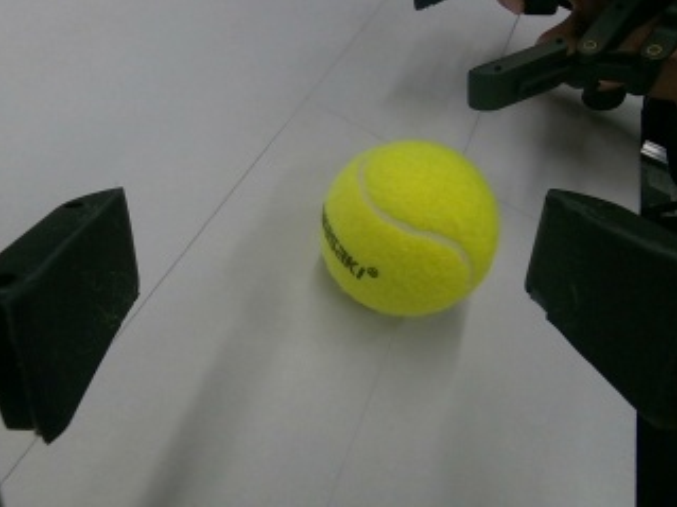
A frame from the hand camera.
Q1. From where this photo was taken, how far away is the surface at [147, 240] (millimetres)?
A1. Relative to the camera, the surface at [147, 240] sits at a depth of 183 millimetres.

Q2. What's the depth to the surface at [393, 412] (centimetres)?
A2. In this image, the depth of the surface at [393, 412] is roughly 17.7 centimetres.

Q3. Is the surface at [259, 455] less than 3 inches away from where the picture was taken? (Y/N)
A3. N.

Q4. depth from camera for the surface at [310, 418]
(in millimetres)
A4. The z-distance from the camera to the surface at [310, 418] is 166 millimetres.

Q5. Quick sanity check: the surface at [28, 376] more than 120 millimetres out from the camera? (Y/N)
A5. N.

